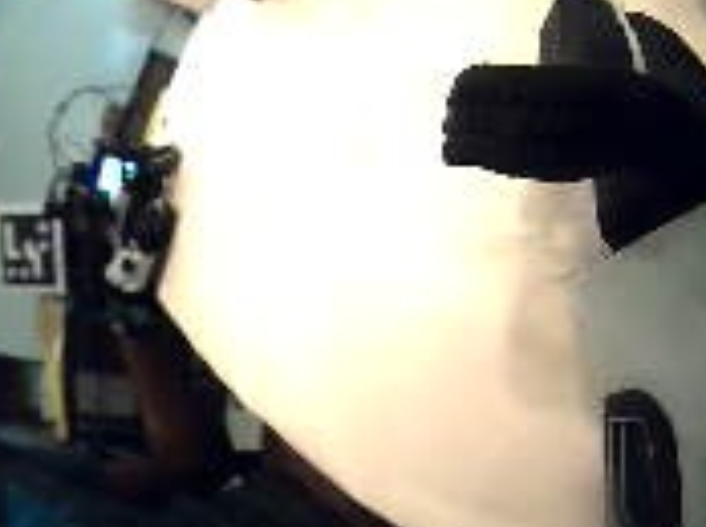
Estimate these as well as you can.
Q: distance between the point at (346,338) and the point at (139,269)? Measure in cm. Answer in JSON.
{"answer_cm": 24.7}
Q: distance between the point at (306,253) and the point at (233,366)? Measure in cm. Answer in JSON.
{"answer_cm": 8.5}
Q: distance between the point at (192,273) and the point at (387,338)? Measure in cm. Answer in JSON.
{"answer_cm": 17.9}
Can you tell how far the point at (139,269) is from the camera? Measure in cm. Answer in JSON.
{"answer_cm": 25.6}
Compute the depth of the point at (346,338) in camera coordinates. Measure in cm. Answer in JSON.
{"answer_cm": 10.1}
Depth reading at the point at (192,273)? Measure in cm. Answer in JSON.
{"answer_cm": 21.5}
